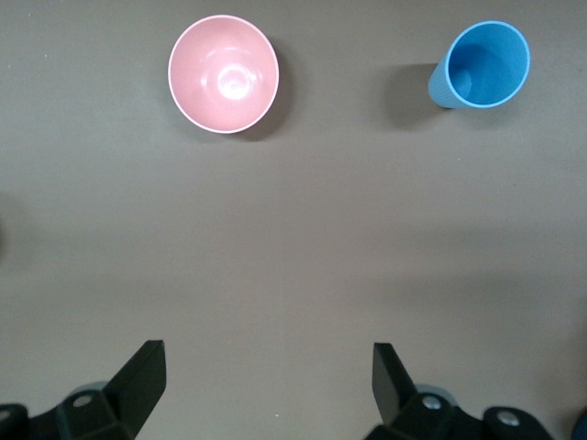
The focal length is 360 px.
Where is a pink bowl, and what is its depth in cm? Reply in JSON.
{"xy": [223, 73], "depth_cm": 46.3}
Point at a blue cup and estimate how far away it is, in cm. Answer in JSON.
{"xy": [483, 69], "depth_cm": 42.1}
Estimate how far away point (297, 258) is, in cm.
51.2
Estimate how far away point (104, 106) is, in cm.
49.2
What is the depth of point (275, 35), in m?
0.460
